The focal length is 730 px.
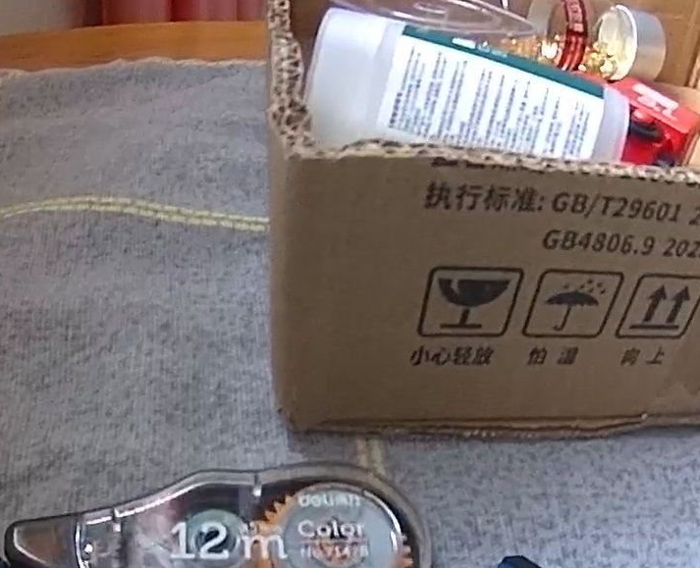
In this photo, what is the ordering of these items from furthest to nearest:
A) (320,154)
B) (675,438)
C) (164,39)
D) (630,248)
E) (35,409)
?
(164,39) → (675,438) → (35,409) → (630,248) → (320,154)

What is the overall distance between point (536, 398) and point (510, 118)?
7.0cm

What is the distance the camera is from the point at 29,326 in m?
0.191

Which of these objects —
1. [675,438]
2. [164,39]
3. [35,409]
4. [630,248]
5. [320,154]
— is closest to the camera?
[320,154]

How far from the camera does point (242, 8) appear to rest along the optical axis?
729 millimetres

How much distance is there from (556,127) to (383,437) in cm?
9.0

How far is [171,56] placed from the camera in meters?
0.360

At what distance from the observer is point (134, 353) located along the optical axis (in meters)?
0.186

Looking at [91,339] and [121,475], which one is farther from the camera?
[91,339]

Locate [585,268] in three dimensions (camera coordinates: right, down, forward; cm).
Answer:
(5.0, -0.4, 15.0)

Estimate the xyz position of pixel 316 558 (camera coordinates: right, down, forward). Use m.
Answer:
(-0.006, 0.053, 0.135)

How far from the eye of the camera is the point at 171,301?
0.669 feet

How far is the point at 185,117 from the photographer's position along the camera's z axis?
0.291 metres

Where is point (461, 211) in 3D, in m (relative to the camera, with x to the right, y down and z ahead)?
(0.021, -0.014, 0.137)

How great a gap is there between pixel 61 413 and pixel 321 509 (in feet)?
0.238

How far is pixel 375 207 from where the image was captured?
0.135 m

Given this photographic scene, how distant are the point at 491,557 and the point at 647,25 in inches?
11.45

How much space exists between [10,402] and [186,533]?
6.7 cm

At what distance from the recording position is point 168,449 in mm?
165

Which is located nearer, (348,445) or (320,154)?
(320,154)

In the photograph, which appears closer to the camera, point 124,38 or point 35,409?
point 35,409

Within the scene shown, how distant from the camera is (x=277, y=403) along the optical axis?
0.584ft

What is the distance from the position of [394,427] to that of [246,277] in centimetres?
7.0
